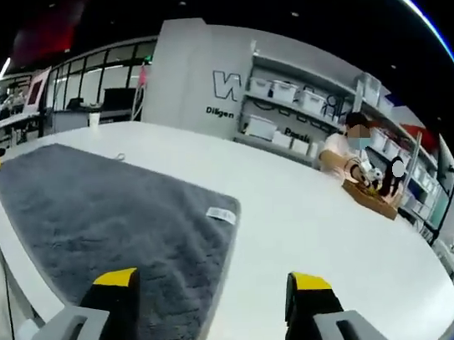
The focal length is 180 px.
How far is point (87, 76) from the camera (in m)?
3.309
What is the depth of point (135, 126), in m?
1.032
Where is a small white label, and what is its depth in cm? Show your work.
Position in the image: (221, 215)
Edge pixels: (208, 210), (235, 219)
Span in pixels = √((235 - 208)² + (219 - 210)²) = 28 px
Actual span ≈ 5.2 cm
Distance from the camera = focal length × actual span / span in pixels = 180 × 5.2 / 28 = 33.4 cm
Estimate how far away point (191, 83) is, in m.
2.485
